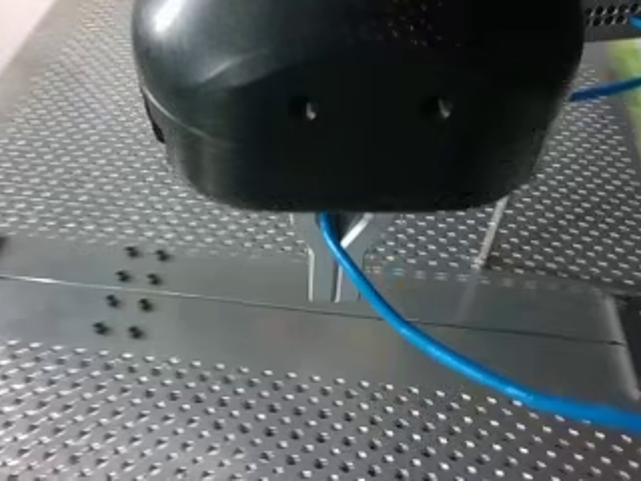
What depth does the camera see point x=121, y=397 at?
[A] 477mm [B] 996mm [C] 228mm

A

Which is closer: point x=99, y=103, point x=165, y=407?
[A] point x=99, y=103 [B] point x=165, y=407

B

Please report the distance between the lens and point x=333, y=409.
[A] 1947mm [B] 479mm [C] 965mm

B

